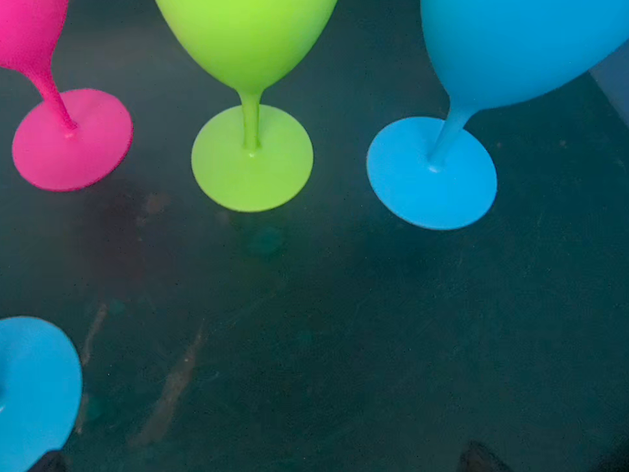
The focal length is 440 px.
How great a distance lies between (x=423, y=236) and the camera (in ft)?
0.855

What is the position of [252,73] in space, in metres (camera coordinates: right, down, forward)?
(-0.026, -0.063, 0.178)

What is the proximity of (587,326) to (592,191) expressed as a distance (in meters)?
0.084

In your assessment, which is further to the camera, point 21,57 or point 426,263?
point 426,263

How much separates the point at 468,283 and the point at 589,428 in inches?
3.08

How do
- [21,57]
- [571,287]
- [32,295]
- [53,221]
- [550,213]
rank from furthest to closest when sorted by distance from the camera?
[550,213] > [571,287] > [53,221] > [32,295] > [21,57]

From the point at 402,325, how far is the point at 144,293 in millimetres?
137

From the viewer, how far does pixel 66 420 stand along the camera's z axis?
191mm

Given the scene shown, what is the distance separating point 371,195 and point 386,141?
3.9 centimetres

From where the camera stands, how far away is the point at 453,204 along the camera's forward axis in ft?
0.884

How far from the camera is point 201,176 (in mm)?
259

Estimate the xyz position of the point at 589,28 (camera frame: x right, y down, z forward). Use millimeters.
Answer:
(86, -62, 153)

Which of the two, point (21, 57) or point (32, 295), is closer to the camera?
point (21, 57)

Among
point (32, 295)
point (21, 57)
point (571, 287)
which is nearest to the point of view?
point (21, 57)

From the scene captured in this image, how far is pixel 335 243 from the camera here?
252 mm

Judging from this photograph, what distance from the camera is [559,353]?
0.781ft

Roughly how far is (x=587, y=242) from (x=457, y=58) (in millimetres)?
150

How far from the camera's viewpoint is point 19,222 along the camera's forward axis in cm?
23.2

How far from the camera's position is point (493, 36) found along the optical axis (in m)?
0.161

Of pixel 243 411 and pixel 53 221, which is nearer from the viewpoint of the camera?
pixel 243 411

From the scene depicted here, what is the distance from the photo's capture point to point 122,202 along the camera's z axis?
0.247m

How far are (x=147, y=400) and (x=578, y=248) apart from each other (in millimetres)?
244

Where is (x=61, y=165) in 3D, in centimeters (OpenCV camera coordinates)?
(-15.7, -4.1, 25.0)
